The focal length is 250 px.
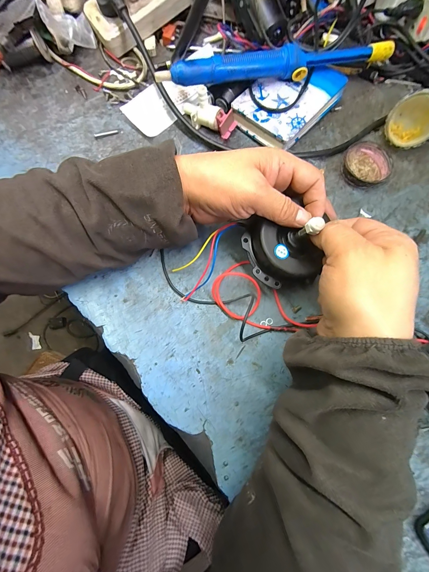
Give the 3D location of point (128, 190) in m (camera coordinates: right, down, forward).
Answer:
(-0.072, -0.080, 0.206)

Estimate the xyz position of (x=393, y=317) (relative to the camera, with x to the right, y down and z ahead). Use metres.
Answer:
(0.115, 0.020, 0.158)

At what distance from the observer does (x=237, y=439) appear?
25.5cm

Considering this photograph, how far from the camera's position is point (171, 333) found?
0.915ft

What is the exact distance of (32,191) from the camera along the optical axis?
219 mm

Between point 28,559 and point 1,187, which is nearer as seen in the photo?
point 28,559

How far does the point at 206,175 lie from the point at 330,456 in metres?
0.225

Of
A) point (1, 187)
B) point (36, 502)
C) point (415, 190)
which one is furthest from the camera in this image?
point (415, 190)

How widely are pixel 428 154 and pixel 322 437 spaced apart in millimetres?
420

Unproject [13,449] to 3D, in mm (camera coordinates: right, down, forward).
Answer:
(-166, 135, 203)

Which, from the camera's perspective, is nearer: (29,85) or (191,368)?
(191,368)

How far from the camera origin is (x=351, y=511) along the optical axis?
0.487ft

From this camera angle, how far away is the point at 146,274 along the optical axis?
0.967ft

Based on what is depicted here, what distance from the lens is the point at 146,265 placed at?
0.298m

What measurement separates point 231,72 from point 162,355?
1.173ft

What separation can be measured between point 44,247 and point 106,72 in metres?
0.312

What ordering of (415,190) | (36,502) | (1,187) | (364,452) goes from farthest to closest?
1. (415,190)
2. (1,187)
3. (36,502)
4. (364,452)

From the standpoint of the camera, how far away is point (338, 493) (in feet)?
0.498

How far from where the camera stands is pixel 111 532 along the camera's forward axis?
0.941 feet

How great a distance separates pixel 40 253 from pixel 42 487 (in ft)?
0.652

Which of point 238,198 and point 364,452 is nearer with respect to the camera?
point 364,452

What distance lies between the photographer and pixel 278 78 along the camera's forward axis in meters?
0.339

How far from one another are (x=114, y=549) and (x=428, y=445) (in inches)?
14.65
